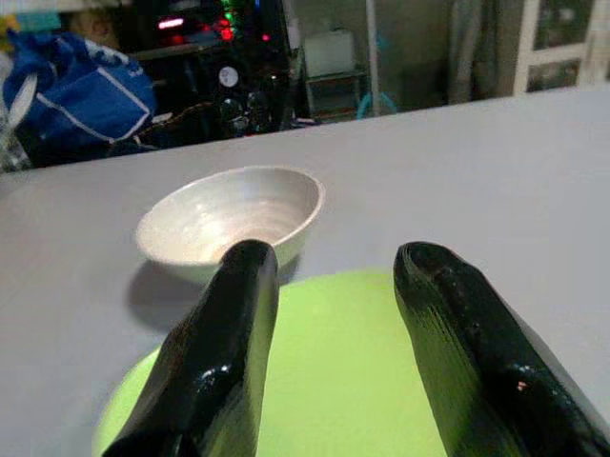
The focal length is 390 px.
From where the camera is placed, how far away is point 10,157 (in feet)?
2.708

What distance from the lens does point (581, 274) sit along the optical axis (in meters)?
0.269

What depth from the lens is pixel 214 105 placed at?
3.316 ft

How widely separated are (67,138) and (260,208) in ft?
2.223

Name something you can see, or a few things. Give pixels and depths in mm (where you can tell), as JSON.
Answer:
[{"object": "plate", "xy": [334, 382]}, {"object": "bowl", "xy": [230, 215], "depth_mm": 378}]

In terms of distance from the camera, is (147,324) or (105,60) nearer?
(147,324)

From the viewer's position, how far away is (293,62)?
46.87 inches

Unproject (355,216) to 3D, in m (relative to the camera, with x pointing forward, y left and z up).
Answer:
(0.383, -0.048, 0.008)

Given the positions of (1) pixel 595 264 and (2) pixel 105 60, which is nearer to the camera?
(1) pixel 595 264

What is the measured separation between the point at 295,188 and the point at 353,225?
67mm

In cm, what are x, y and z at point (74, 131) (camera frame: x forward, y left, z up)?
(82.1, 49.3, 19.7)

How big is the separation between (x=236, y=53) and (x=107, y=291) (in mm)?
800

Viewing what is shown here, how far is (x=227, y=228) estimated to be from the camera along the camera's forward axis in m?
0.376

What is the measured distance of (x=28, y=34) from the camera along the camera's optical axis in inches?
31.48

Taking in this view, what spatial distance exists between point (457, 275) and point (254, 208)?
31.0 cm

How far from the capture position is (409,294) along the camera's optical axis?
92mm

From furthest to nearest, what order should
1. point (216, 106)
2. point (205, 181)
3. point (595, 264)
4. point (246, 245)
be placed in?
point (216, 106), point (205, 181), point (595, 264), point (246, 245)

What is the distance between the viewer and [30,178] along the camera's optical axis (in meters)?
0.696
